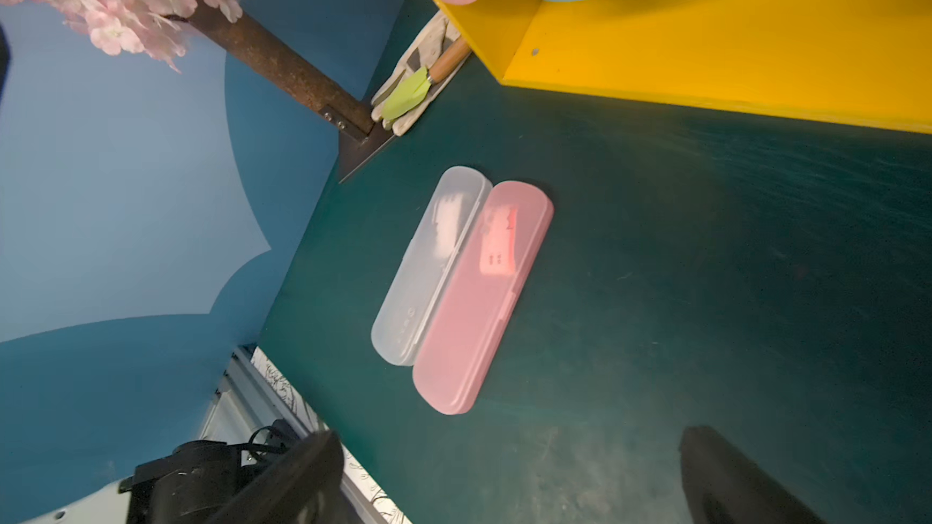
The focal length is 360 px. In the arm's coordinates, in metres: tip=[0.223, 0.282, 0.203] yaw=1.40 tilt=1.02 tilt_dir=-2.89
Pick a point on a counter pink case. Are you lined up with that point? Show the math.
Counter pink case: at (503, 242)
Spot straight below the gripper: (670, 438)
Gap right in the image ≈ -0.122 m
Gap up in the image ≈ 0.159 m
Image right, in the arm's axes = (cos(yaw), sin(yaw)) = (cos(1.40), sin(1.40)) = (0.170, 0.985)
Image up, in the arm's axes = (-sin(yaw), cos(yaw)) = (-0.985, 0.170)
Move = gap right × image right + gap up × image up = -0.122 × (0.170, 0.985) + 0.159 × (-0.985, 0.170) = (-0.177, -0.093) m
New position = tip + move = (0.223, 0.282) + (-0.177, -0.093) = (0.046, 0.189) m
Length of the move = √((-0.177)² + (-0.093)²) = 0.200 m
Lined up (within 0.02 m)? 0.200 ≥ 0.02, so no
